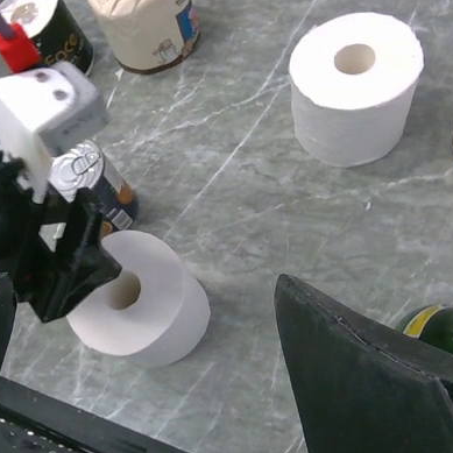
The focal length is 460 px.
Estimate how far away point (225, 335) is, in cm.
45.6
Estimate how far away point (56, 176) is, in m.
0.460
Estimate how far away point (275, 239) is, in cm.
47.7
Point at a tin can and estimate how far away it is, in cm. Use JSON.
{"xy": [37, 7], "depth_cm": 56.6}
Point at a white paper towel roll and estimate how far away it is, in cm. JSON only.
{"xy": [355, 68], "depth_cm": 43.0}
